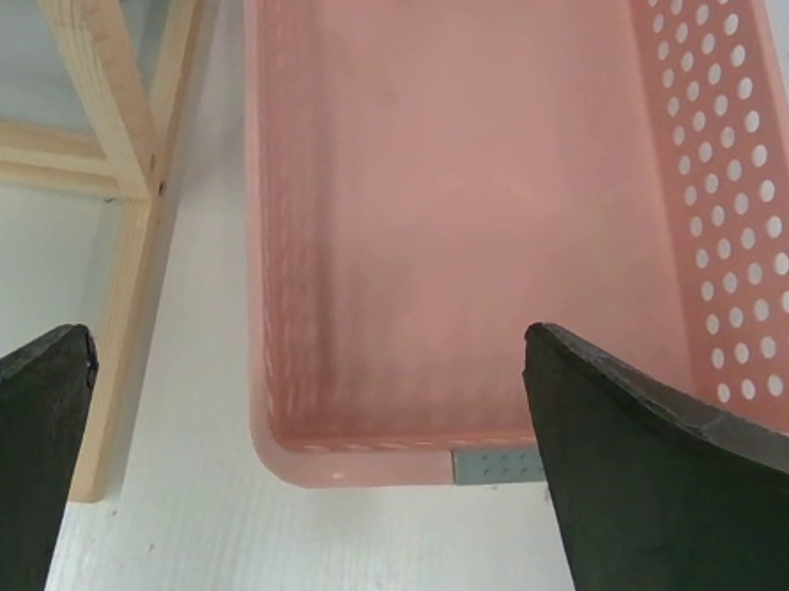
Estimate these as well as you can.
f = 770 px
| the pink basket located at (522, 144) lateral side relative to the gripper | right |
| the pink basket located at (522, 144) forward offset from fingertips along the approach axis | 194mm |
